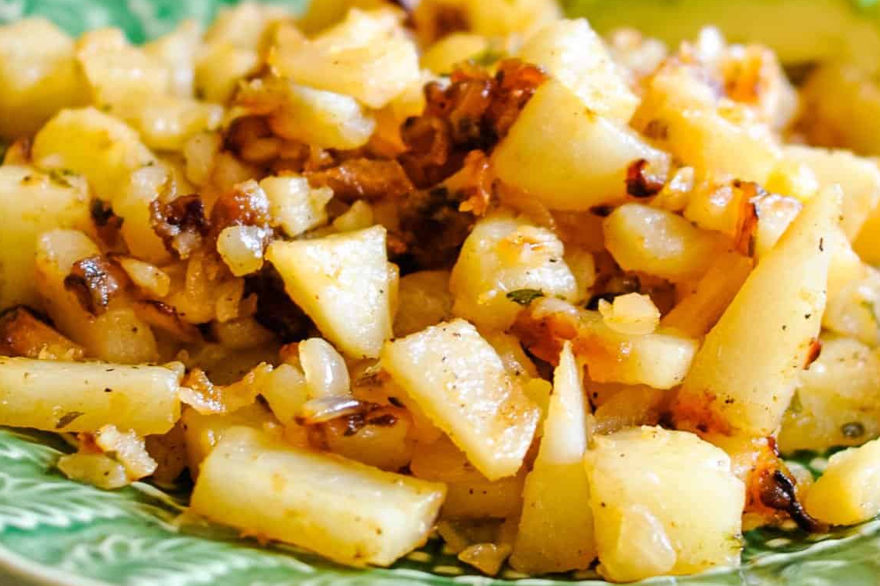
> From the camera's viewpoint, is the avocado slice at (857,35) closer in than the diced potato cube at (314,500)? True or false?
false
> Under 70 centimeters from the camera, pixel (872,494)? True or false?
true
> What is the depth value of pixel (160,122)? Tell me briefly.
From the viewpoint of this photo, pixel (160,122) is 43.0 centimeters away.
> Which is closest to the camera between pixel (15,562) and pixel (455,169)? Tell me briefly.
In the depth comparison of pixel (15,562) and pixel (455,169), the closer one is pixel (15,562).
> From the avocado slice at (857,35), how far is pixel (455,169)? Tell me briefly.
A string stretched from the avocado slice at (857,35) to pixel (455,169) would measure 8.1 centimeters.
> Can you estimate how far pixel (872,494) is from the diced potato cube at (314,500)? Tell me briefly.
The real-world distance between the diced potato cube at (314,500) and pixel (872,494) is approximately 7.7 centimeters.
